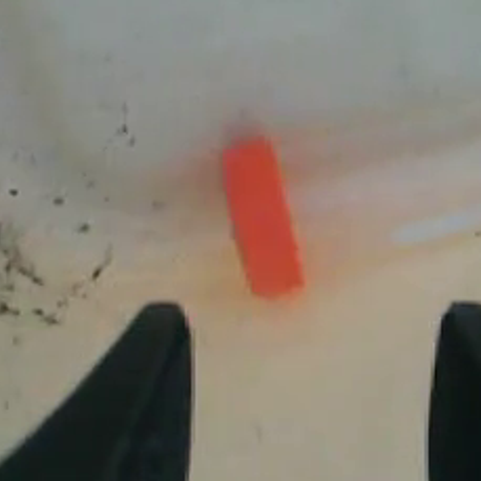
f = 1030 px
Along whichever side is longest, how long is the orange cap? Measure in centimeters. Approx. 3.8 centimetres.
For my lab report, what is the width of the orange cap? Measure in centimeters. Approx. 1.3 centimetres.
